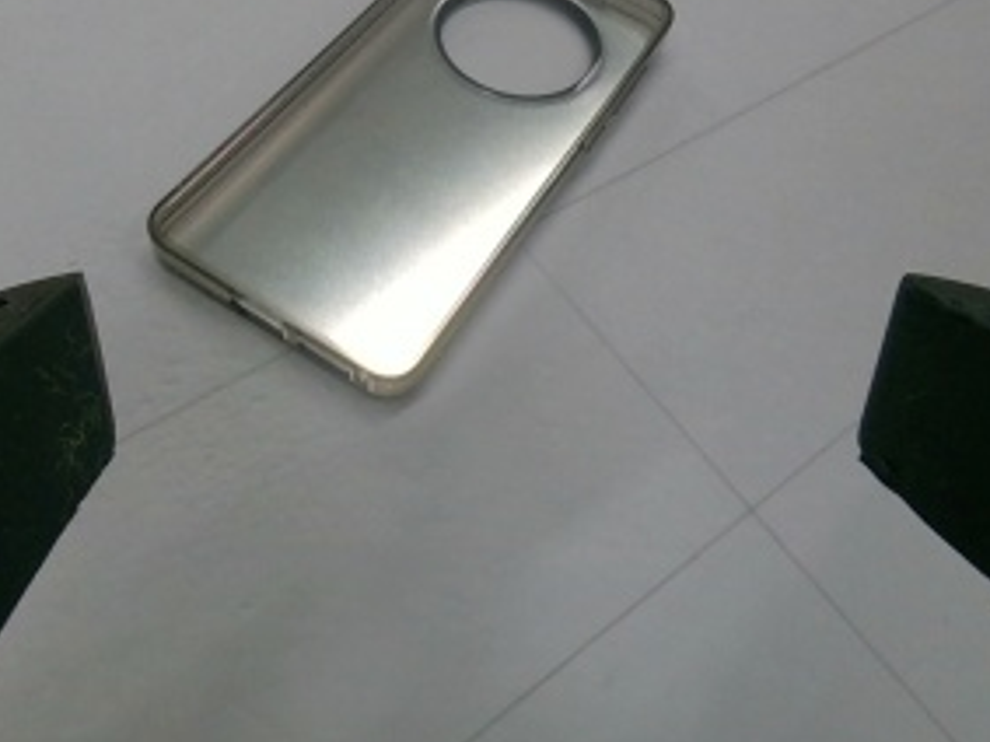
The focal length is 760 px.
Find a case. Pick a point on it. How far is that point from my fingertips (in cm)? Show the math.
Where the fingertips would meet: at (471, 331), depth ≈ 10.8 cm
Case: at (397, 190), depth ≈ 20.8 cm
Forward = object depth - fingertip depth = 20.8 - 10.8 = 10.0 cm
Right of the fingertips ≈ -1.6 cm
Down from the fingertips ≈ -4.3 cm
Total distance = √(forward² + right² + down²) = √(10.0² + (-1.6)² + (-4.3)²) = 11.0 cm
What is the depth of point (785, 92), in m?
0.245
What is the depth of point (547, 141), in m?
0.223
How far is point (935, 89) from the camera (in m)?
0.254
